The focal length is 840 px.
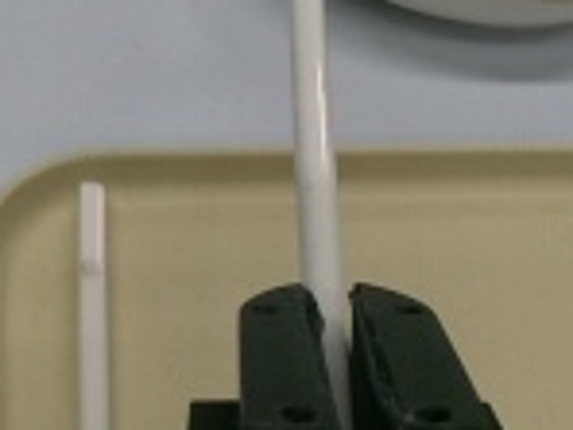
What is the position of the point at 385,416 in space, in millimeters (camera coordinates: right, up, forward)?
(9, -20, 80)

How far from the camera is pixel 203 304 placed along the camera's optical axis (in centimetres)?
21.4

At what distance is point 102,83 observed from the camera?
27.7 cm

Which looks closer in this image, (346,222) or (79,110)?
(346,222)

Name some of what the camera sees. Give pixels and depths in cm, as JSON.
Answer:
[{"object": "thin white stick", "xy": [311, 94], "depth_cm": 14.1}]

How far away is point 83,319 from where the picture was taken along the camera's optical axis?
0.201 m

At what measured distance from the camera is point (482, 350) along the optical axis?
218 mm

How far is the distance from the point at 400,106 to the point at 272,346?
0.701ft

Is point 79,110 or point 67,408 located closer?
point 67,408

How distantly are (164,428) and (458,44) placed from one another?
20.1cm

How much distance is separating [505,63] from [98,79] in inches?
5.84

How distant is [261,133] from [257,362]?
0.190 m

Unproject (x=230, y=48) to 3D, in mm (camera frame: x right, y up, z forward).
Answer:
(-20, 58, 303)

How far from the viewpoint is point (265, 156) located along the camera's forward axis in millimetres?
242

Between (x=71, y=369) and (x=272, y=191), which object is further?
(x=272, y=191)

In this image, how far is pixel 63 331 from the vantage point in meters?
0.201

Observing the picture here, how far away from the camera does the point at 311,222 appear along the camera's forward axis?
124mm

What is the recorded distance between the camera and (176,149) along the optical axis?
9.33 inches
